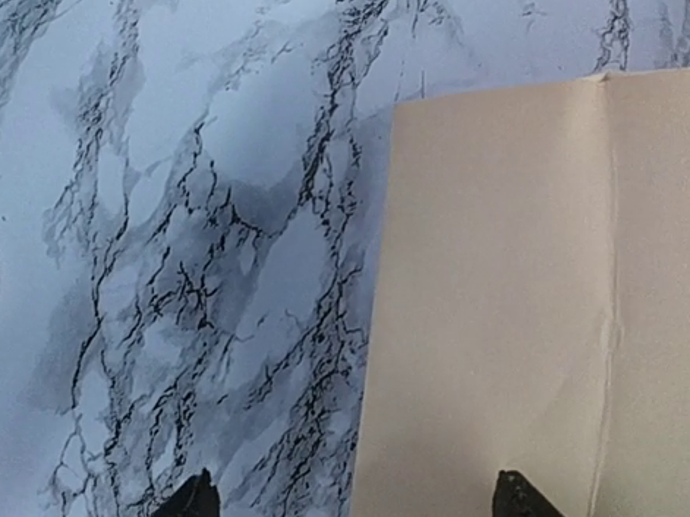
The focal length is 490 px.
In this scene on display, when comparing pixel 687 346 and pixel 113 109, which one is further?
pixel 113 109

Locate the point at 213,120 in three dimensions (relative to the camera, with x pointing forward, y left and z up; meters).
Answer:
(0.190, 0.053, 0.055)

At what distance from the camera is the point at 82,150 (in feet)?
0.58

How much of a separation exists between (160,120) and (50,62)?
0.06m

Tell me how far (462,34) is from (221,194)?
13.8 centimetres

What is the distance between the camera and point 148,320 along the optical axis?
0.17m

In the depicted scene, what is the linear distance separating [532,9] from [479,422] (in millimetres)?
225

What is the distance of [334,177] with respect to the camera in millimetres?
197

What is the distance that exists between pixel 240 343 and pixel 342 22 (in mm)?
146

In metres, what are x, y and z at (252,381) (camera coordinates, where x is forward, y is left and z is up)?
(0.180, 0.035, -0.046)

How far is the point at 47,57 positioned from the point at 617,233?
0.22 metres

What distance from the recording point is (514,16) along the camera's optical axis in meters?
0.23

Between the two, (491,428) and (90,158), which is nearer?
(491,428)

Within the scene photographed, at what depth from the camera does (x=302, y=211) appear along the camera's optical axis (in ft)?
0.63

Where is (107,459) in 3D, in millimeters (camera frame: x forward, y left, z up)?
(165, 91, -77)

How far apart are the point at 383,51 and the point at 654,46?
187 mm

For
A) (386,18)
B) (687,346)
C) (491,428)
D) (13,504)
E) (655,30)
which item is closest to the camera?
(687,346)

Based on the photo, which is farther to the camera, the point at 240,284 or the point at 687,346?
the point at 240,284

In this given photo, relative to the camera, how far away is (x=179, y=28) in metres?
0.19

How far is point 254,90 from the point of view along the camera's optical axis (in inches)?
7.66

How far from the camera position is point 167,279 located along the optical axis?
0.586 ft

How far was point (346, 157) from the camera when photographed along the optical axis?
0.20 m

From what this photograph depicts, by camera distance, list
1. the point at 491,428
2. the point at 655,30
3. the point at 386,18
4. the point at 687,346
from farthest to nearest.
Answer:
the point at 655,30 → the point at 386,18 → the point at 491,428 → the point at 687,346
